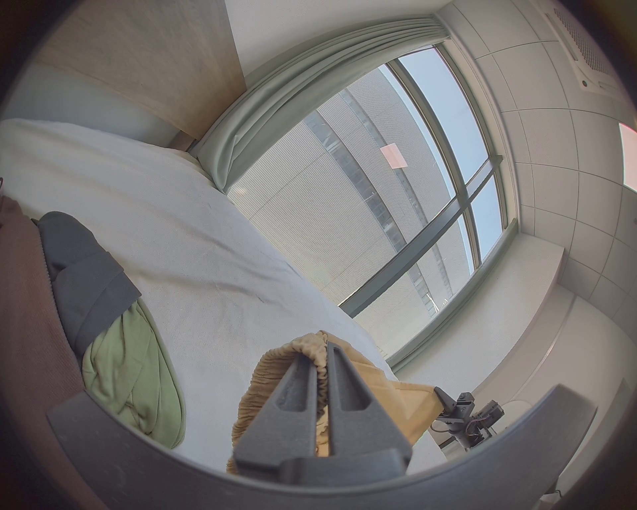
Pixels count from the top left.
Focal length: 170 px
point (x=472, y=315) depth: 146.4 centimetres
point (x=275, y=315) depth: 45.0 centimetres
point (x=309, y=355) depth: 7.2 centimetres
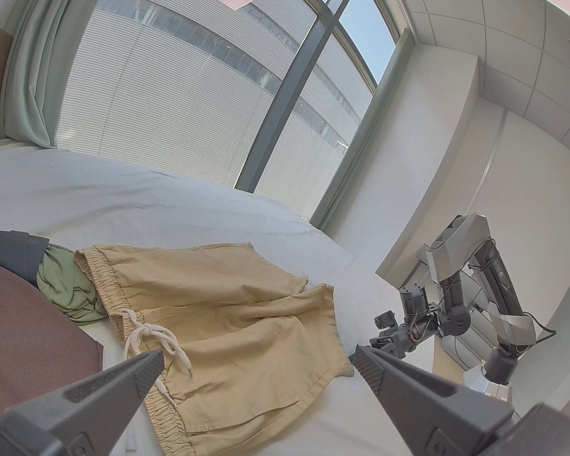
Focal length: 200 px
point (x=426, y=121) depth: 175.5 centimetres
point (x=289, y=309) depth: 38.7 centimetres
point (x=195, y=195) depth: 87.0 centimetres
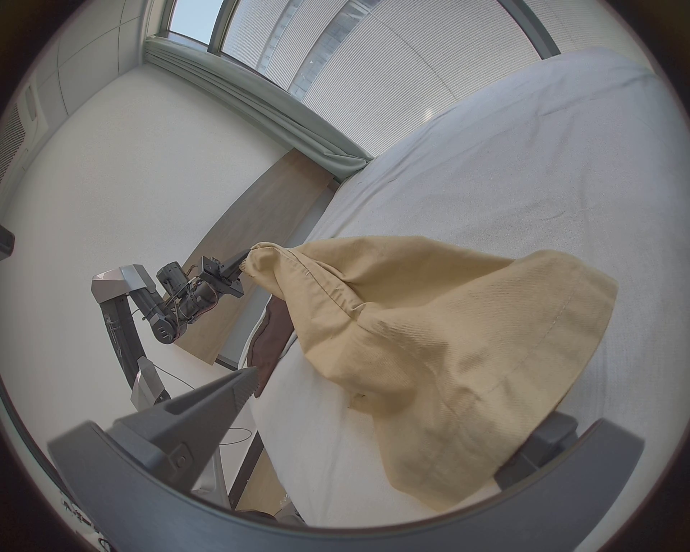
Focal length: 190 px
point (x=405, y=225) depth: 36.7 centimetres
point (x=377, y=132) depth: 103.1 centimetres
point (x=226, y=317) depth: 84.5 centimetres
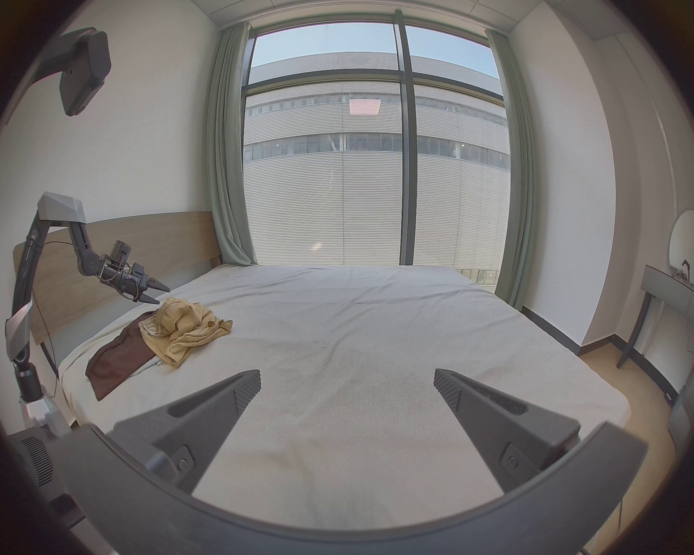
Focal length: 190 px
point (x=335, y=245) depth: 156.6 centimetres
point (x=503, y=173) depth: 117.8 centimetres
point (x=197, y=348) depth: 48.0 centimetres
